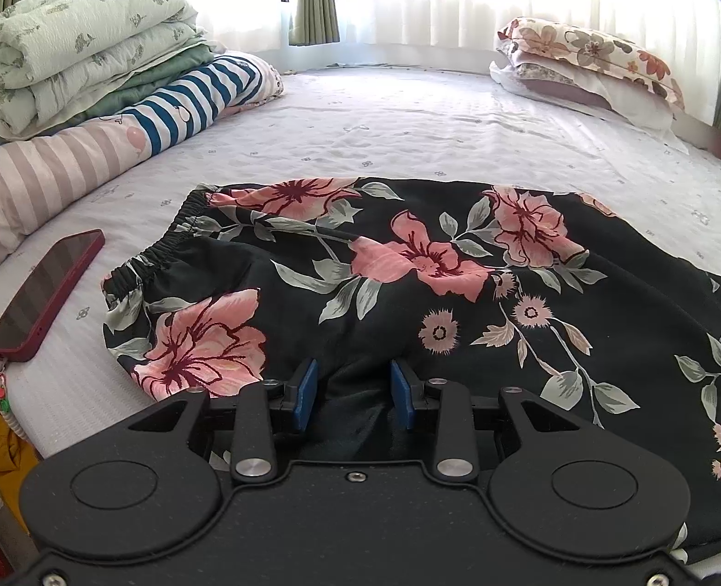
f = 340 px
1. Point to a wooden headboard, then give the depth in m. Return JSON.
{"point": null, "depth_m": null}
